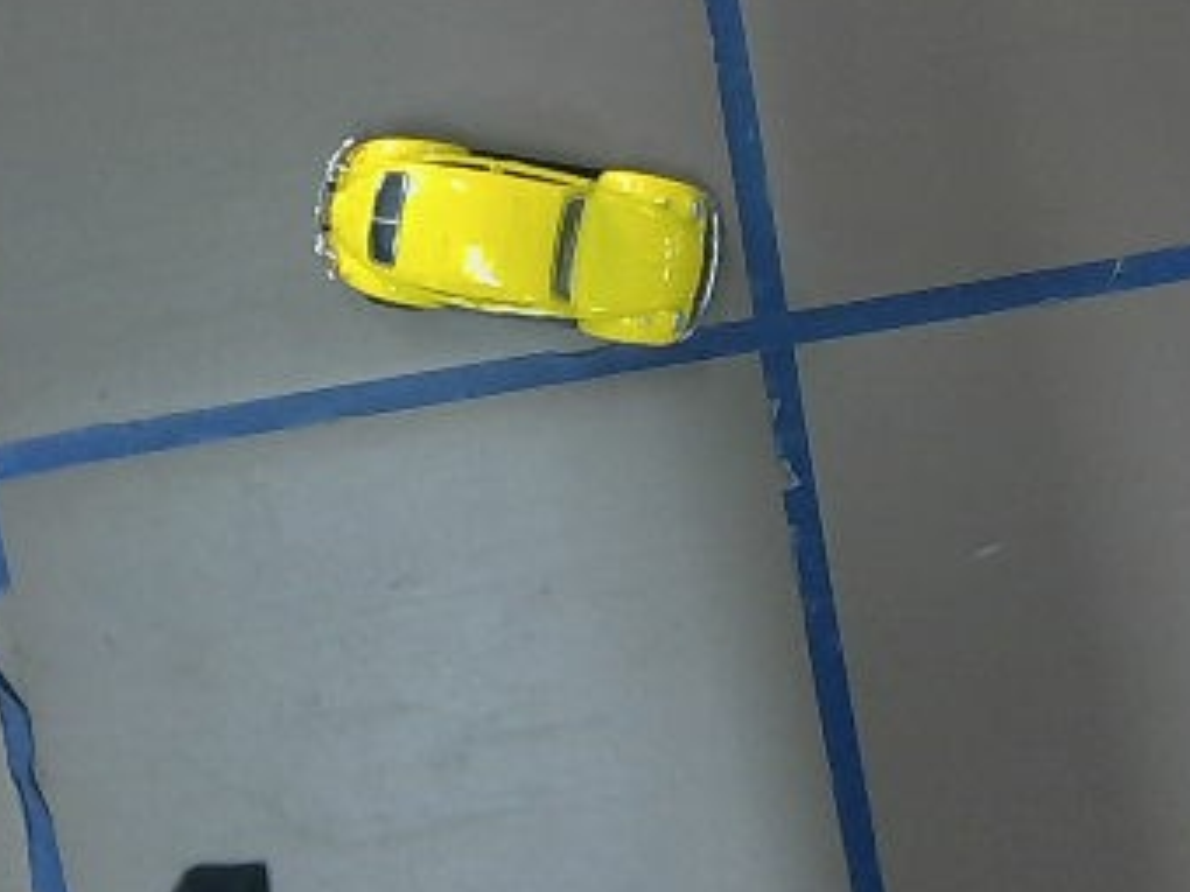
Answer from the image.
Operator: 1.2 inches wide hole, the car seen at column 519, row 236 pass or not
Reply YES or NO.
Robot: NO.
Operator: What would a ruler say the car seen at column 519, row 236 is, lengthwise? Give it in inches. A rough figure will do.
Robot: Roughly 5 inches.
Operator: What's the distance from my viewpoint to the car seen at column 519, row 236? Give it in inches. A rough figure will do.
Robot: Close to 17 inches.
